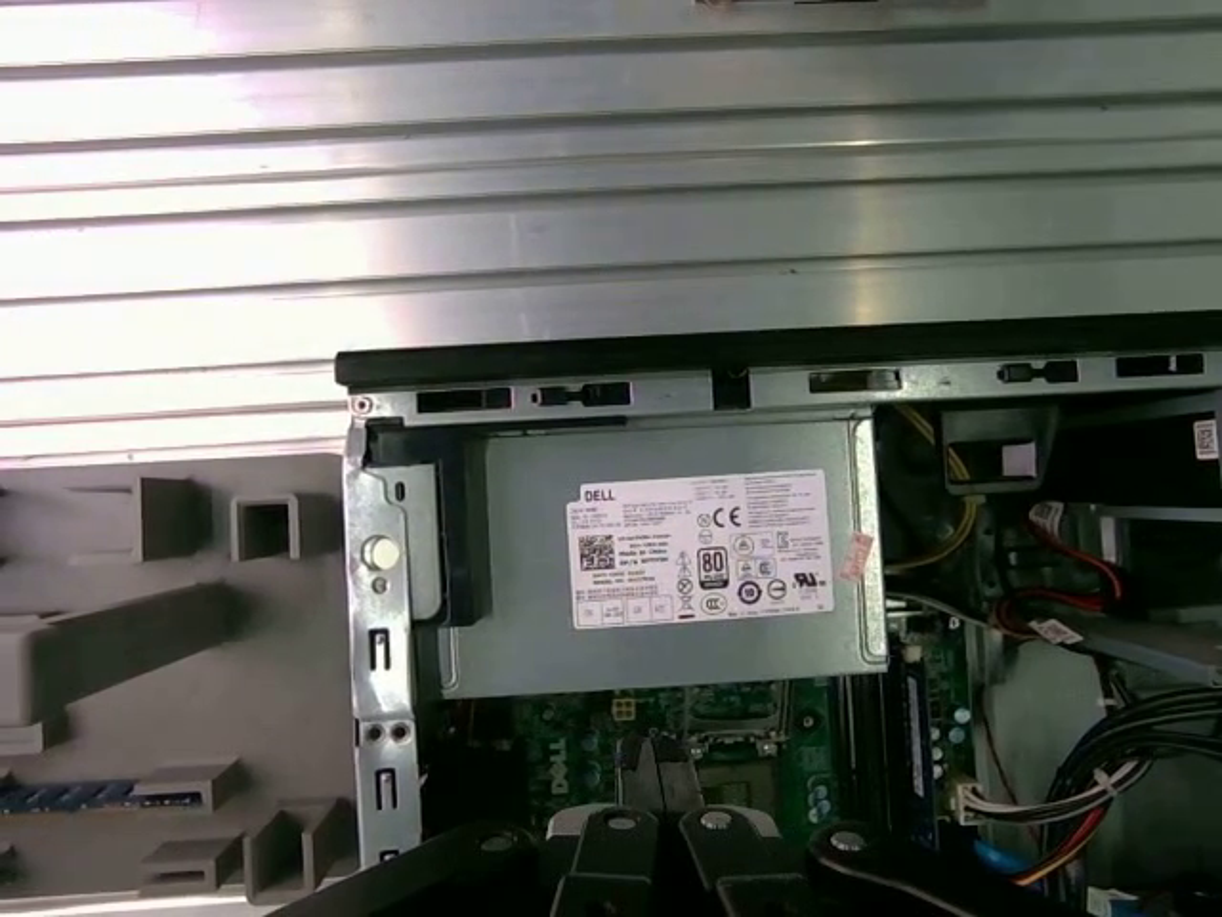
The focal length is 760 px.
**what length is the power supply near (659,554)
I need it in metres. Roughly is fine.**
0.12 metres

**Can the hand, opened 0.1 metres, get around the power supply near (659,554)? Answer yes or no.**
Yes

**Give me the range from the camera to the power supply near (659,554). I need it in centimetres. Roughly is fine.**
22 centimetres

